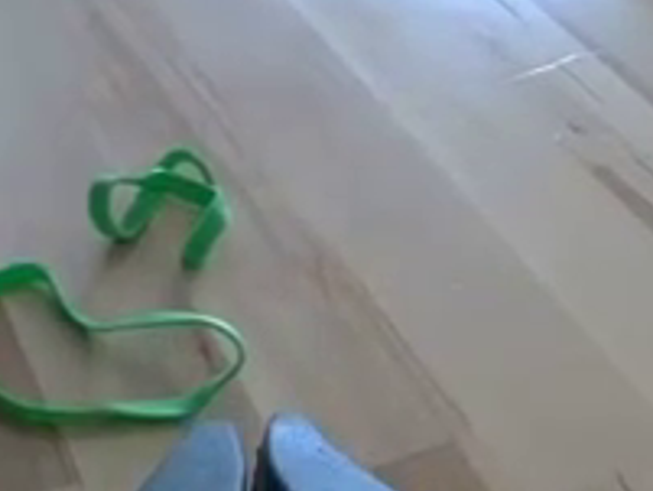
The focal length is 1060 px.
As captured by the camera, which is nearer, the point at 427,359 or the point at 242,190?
the point at 427,359

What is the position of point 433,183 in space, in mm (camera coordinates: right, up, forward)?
(29, 17, 310)

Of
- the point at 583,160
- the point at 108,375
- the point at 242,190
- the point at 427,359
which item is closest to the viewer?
the point at 108,375

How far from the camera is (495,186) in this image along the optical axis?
1.029 feet

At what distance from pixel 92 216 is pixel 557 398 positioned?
0.12m

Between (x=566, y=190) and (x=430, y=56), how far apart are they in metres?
0.07

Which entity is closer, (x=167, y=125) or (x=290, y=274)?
(x=290, y=274)

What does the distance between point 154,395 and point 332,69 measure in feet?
0.48

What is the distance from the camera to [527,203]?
311 millimetres

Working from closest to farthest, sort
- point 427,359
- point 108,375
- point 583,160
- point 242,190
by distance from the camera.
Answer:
point 108,375, point 427,359, point 242,190, point 583,160

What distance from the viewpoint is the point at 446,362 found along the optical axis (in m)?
0.26

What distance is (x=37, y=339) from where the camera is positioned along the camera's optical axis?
0.24m

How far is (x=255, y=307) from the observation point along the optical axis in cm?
26.0

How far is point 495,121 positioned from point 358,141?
0.05 metres

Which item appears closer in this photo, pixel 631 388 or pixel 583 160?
pixel 631 388

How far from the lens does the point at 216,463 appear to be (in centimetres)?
9.1

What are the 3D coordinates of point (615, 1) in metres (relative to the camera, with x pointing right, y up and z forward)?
(0.103, 0.088, 0.408)

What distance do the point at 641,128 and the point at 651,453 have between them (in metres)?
0.13

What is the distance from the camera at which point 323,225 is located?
0.942ft

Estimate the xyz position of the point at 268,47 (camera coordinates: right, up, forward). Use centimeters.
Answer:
(-2.0, 6.4, 34.4)

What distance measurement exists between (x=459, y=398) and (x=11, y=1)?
0.20m

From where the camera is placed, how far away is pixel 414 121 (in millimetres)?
331

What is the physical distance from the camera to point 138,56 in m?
0.33
